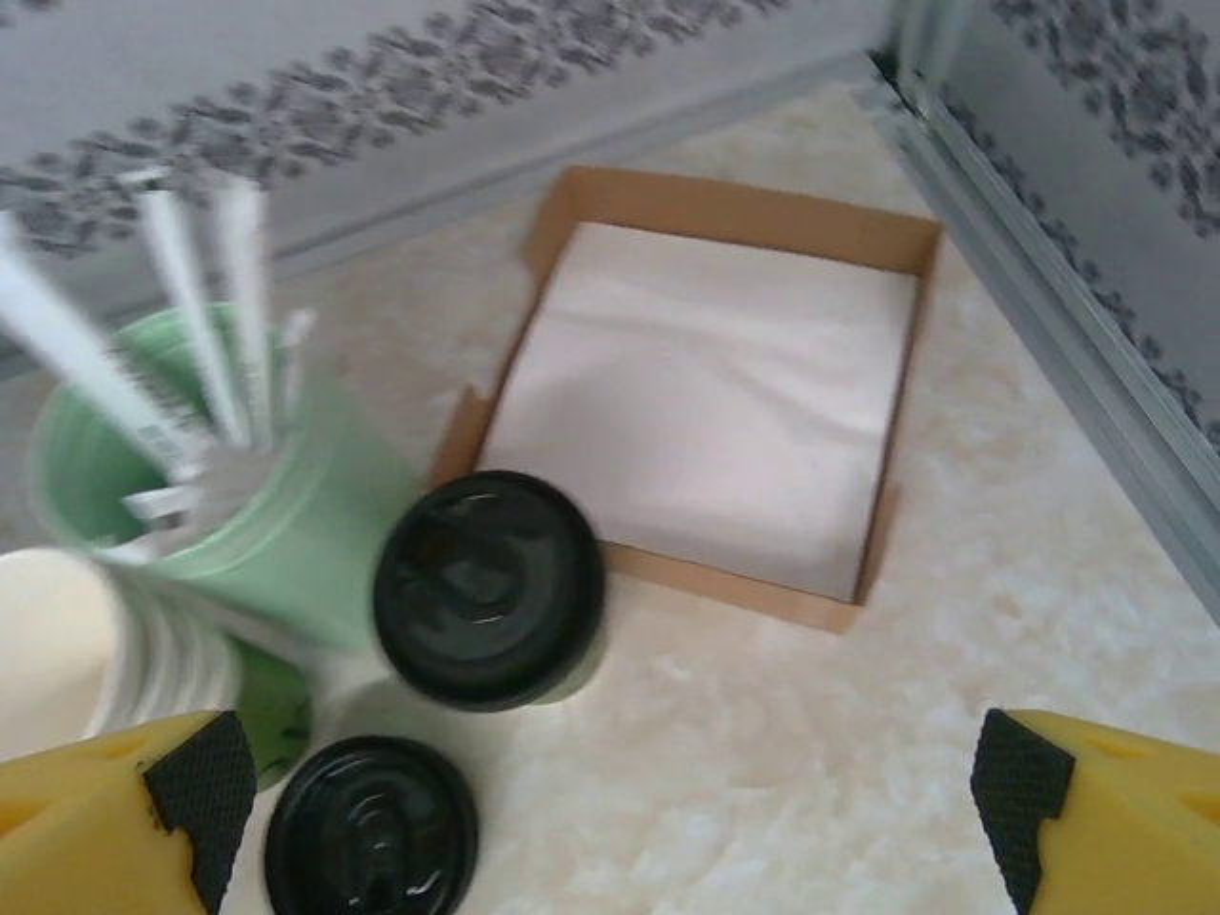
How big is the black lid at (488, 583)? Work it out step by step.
Real size ≈ 8.5 cm
Edge pixels: (488, 471), (488, 711)
Size in the image = 711 - 471 = 240 px
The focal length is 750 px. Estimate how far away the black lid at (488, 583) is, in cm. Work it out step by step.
Distance = focal length · real size / size in the image = 750 · 8.5 / 240 = 26.6 cm
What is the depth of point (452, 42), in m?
0.44
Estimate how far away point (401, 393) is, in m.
0.45
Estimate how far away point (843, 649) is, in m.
0.35
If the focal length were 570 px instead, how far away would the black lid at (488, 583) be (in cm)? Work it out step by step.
Distance = focal length · real size / size in the image = 570 · 8.5 / 240 = 20.2 cm
